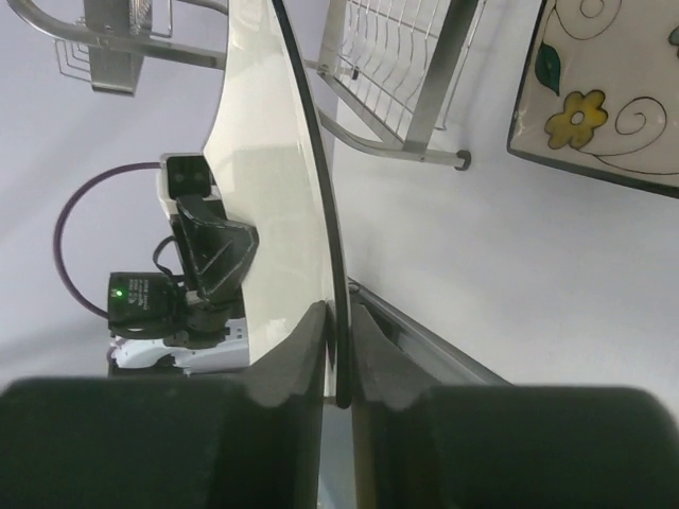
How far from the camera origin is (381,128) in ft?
1.73

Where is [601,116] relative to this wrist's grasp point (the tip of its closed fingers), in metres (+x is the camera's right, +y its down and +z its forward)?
(0.188, -0.121, 0.145)

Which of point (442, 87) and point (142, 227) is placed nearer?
point (442, 87)

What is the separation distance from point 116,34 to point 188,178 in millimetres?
126

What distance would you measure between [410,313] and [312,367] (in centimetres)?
51.0

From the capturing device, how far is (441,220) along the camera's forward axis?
20.22 inches

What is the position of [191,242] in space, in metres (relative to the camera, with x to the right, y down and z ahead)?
(-0.124, -0.015, 0.343)

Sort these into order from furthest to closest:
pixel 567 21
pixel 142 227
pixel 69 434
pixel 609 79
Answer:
pixel 142 227
pixel 567 21
pixel 609 79
pixel 69 434

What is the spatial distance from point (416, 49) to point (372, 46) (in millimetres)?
129

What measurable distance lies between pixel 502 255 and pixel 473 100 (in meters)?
0.18

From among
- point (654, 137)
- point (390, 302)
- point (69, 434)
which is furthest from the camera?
point (390, 302)

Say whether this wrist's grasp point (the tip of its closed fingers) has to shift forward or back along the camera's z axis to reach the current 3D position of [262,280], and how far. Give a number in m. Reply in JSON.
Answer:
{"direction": "forward", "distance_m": 0.133}

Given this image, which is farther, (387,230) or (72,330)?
(72,330)

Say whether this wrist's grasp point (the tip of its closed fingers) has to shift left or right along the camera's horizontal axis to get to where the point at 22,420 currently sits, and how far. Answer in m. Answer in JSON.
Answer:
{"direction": "left", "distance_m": 0.023}

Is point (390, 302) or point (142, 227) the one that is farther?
point (142, 227)

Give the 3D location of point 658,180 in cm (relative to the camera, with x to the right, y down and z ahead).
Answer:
(19.8, -4.9, 25.5)

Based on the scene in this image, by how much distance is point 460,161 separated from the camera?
1.507 feet

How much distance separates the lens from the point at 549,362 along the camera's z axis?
36.5 centimetres

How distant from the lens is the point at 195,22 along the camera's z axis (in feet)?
2.52

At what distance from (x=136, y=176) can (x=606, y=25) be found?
2.624ft

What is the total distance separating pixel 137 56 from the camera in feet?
1.10

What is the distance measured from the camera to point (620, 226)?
0.30 metres

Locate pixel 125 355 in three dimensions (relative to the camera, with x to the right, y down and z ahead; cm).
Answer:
(-29.9, 13.3, 56.9)

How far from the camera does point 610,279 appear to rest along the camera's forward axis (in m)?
0.31

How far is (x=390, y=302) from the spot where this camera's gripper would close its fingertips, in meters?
0.50

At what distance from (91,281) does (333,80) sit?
0.65 meters

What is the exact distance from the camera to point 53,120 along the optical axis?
743mm
